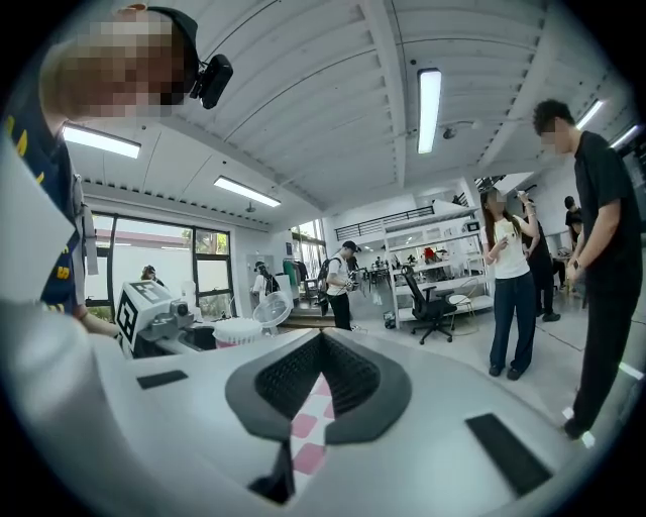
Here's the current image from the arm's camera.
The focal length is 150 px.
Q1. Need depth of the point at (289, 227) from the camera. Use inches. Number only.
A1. 169.9

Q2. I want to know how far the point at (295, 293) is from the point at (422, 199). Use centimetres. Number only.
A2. 820.9

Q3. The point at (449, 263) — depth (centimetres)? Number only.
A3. 226.8

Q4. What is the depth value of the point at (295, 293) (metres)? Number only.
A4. 4.797

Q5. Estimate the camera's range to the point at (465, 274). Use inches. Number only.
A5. 159.0

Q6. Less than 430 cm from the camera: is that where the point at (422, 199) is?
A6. Nope

